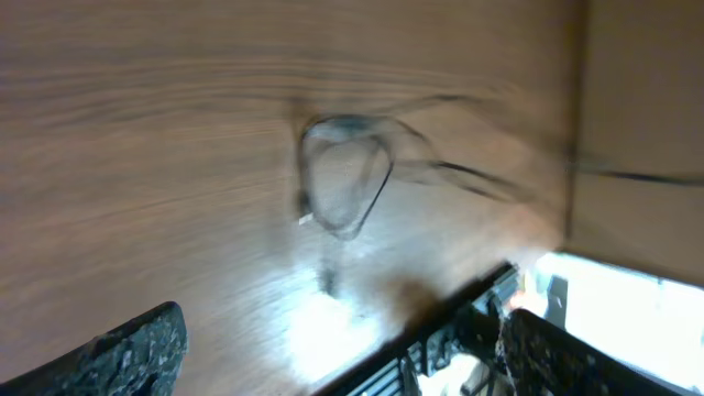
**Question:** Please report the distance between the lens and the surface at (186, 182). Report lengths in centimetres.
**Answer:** I'd estimate 27.5 cm.

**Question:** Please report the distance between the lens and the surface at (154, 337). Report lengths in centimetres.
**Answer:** I'd estimate 8.0 cm.

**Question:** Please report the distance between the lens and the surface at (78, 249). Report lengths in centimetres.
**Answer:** I'd estimate 23.5 cm.

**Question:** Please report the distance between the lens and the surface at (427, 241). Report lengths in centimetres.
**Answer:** I'd estimate 49.9 cm.

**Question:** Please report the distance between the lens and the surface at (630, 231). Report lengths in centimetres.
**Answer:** I'd estimate 81.9 cm.

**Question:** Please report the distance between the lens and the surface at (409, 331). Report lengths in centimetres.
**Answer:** I'd estimate 50.2 cm.

